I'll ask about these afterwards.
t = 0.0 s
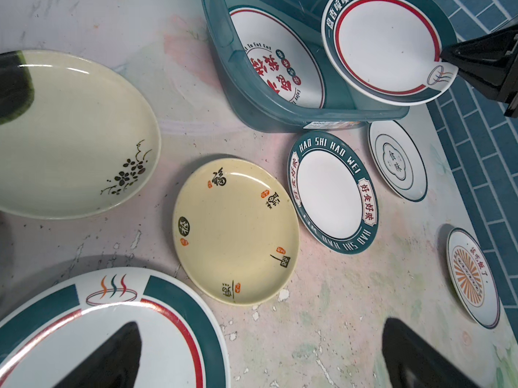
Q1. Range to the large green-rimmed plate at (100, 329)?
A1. It's roughly 195mm from the lens.

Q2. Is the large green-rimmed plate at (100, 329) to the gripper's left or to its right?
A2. Pretty sure it's left.

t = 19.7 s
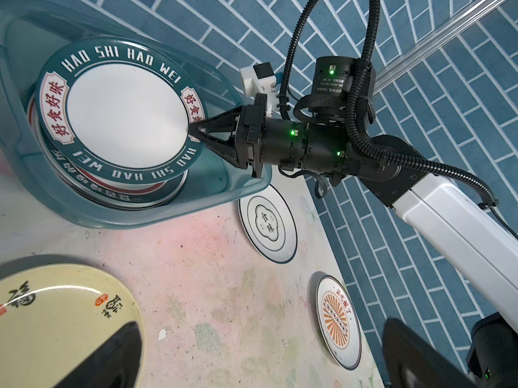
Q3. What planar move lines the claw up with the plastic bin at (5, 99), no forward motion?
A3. I'd say 206mm left and 56mm up.

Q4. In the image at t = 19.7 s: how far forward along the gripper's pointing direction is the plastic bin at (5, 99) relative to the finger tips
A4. 144mm from the fingertips.

